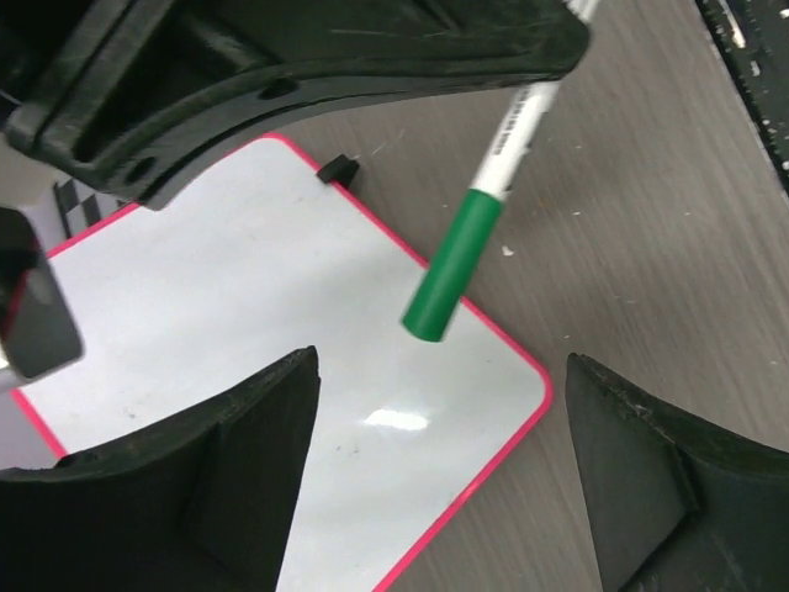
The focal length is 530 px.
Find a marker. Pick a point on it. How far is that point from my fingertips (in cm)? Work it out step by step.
Where the fingertips would meet: pixel (440, 363), depth ~ 14.9 cm
Marker: pixel (455, 262), depth ~ 13.9 cm
Ahead = object depth - fingertip depth = 13.9 - 14.9 = -1.0 cm
Right of the fingertips ~ 0.4 cm
Down from the fingertips ~ -2.7 cm
Total distance = sqrt(ahead**2 + right**2 + down**2) = sqrt((-1.0)**2 + 0.4**2 + (-2.7)**2) = 2.9 cm
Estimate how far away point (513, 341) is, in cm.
41.5
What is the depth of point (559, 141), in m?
0.407
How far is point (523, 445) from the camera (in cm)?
44.1
